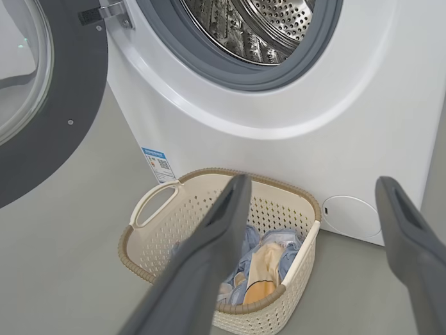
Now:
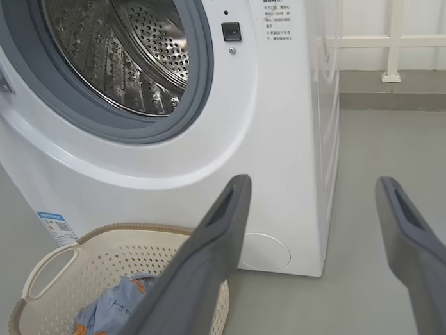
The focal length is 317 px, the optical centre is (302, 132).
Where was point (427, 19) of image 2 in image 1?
out of view
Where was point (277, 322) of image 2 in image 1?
[363, 289]
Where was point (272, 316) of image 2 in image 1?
[358, 281]
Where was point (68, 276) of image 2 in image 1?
[170, 210]
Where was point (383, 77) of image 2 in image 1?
out of view
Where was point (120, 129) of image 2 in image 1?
[229, 74]
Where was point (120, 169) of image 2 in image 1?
[224, 115]
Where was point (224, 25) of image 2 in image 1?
out of view
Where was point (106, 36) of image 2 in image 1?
out of view
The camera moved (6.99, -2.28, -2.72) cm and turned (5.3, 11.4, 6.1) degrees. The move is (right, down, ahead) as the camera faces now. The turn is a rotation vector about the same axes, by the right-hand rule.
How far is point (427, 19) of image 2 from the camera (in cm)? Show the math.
In image 1: out of view, so can't triangulate
Estimated depth ~ 109.6 cm
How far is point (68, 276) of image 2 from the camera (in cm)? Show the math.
In image 1: (170, 210)
Lens distortion: too large to triangulate
Estimated depth ~ 50.0 cm
